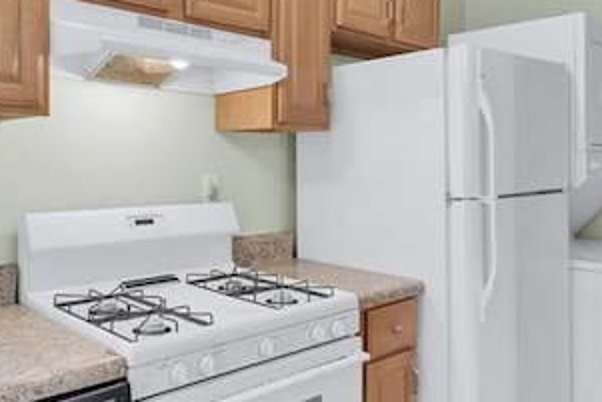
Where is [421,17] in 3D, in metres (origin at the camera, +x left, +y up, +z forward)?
(-0.54, 0.85, 2.85)

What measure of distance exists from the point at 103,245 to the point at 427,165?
1.09 metres

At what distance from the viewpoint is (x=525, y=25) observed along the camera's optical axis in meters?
2.75

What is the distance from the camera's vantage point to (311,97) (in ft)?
7.46

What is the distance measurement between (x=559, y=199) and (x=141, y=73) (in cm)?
167

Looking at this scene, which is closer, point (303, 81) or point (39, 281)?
point (39, 281)

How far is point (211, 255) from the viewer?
7.29 feet

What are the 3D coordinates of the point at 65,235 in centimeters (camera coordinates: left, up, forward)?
(71, -10, 177)

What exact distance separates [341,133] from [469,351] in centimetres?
89

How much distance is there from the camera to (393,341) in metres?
2.06

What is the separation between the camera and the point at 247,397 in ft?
4.98

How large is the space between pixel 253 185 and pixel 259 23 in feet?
2.29

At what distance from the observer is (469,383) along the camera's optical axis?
2093 millimetres

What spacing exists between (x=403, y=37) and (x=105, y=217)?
1.56 meters

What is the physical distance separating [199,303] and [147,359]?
430mm

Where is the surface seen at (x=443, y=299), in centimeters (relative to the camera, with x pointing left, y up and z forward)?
(-46, -32, 212)

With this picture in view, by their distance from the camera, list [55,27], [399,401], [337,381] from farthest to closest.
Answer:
[399,401], [337,381], [55,27]

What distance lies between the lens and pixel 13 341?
4.58 ft

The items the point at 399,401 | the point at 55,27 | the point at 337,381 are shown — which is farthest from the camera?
the point at 399,401

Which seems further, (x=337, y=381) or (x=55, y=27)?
(x=337, y=381)

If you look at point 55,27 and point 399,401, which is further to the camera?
point 399,401

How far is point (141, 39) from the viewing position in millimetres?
1587

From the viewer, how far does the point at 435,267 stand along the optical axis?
213 centimetres
